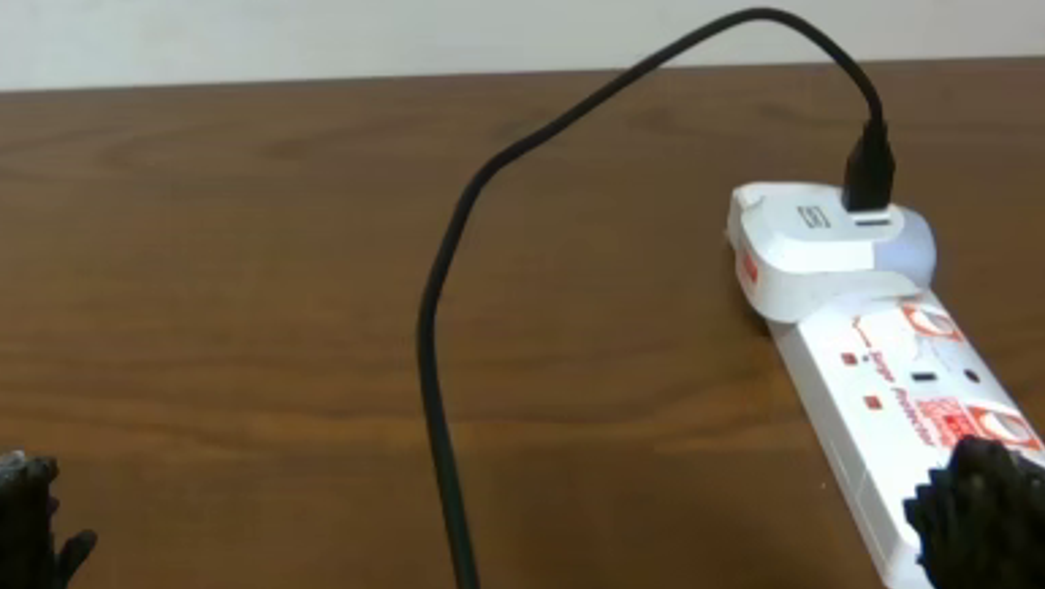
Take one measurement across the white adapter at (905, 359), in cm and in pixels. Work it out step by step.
True size ≈ 6.3 cm
Endpoints: (807, 408), (960, 332)
Size in the image = √((960 - 807)² + (408 - 332)²) = 171 px
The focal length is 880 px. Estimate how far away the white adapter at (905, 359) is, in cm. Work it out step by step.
Depth = focal length · true size / size in the image = 880 · 6.3 / 171 = 32.4 cm
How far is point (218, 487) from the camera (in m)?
0.311
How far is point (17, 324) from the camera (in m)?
0.401
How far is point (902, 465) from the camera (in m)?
0.271
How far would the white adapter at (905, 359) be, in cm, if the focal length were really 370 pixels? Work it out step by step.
Depth = focal length · true size / size in the image = 370 · 6.3 / 171 = 13.6 cm
